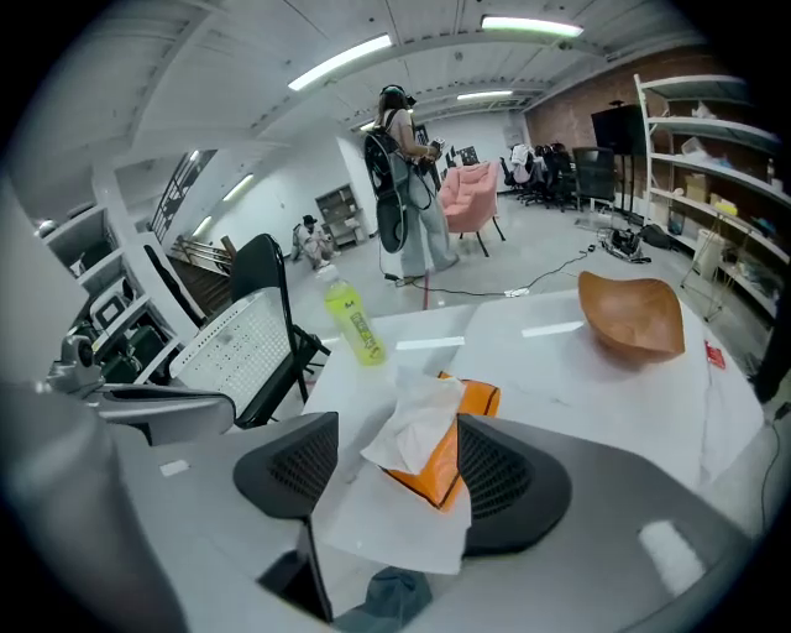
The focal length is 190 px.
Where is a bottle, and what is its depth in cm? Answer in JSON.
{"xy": [341, 299], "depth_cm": 29.5}
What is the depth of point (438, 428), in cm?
19.3
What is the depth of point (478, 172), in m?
1.54
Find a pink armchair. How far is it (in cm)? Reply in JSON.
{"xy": [478, 208], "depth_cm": 140.4}
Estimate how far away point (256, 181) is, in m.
3.29
